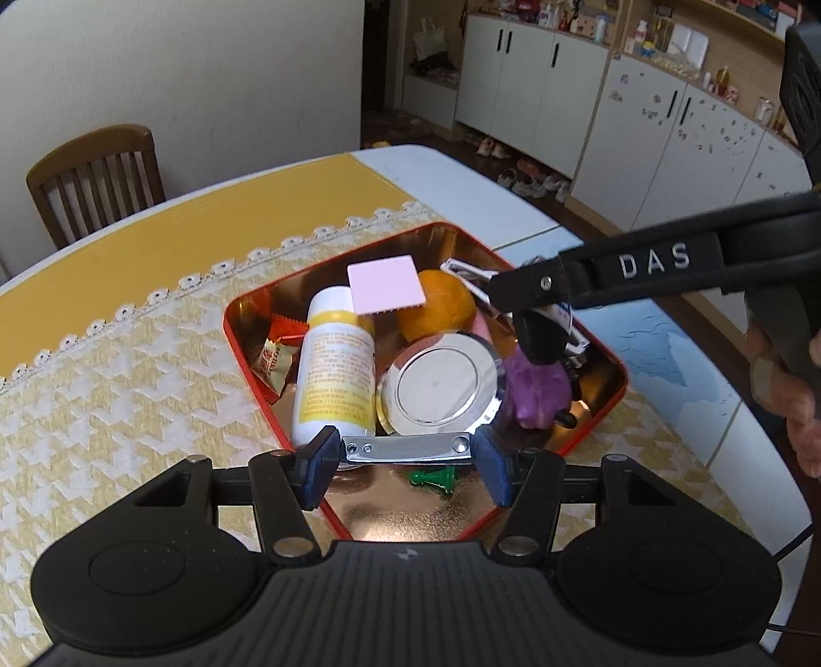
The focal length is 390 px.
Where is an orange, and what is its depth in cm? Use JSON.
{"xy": [442, 308], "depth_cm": 23.6}
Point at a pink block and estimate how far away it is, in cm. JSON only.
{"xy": [385, 285], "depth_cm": 23.0}
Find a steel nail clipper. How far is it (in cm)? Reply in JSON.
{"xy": [411, 448], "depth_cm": 15.0}
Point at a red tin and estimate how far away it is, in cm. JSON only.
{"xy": [599, 381], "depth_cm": 22.4}
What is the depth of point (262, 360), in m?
0.23
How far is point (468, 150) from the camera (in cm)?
232.9
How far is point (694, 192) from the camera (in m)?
1.28
